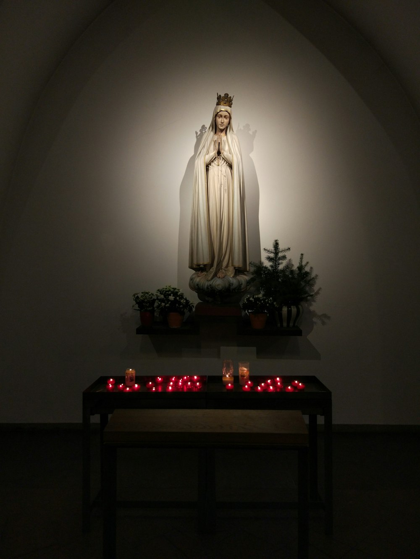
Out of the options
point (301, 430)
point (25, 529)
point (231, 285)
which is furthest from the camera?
point (231, 285)

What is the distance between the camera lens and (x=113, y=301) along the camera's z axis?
3.99 metres

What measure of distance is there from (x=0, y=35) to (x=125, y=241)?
191 cm

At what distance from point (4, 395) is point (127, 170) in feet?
7.92

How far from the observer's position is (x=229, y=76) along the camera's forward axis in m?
4.06

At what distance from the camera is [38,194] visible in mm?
4008

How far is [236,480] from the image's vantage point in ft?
9.58

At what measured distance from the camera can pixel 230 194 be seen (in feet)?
12.0

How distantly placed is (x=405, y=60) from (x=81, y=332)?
12.6ft

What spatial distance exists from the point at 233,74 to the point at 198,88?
1.20 feet

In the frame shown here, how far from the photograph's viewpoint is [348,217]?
3.96m

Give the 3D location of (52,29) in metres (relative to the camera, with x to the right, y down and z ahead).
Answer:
(-1.41, -2.25, 3.79)

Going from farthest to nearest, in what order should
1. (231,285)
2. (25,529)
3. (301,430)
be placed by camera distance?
(231,285) → (25,529) → (301,430)

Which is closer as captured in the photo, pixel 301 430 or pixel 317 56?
pixel 301 430

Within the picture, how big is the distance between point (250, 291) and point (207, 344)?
0.65m

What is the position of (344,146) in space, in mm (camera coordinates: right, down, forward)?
(1269, -1259, 3986)

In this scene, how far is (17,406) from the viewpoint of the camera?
155 inches

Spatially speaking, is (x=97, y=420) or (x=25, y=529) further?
(x=97, y=420)

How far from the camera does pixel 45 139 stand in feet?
13.3

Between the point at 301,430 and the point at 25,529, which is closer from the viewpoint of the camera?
the point at 301,430

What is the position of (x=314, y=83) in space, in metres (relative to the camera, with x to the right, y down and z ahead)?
(1.00, -1.88, 4.03)

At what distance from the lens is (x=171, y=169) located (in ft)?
13.2

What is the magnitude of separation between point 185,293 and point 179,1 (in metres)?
2.84
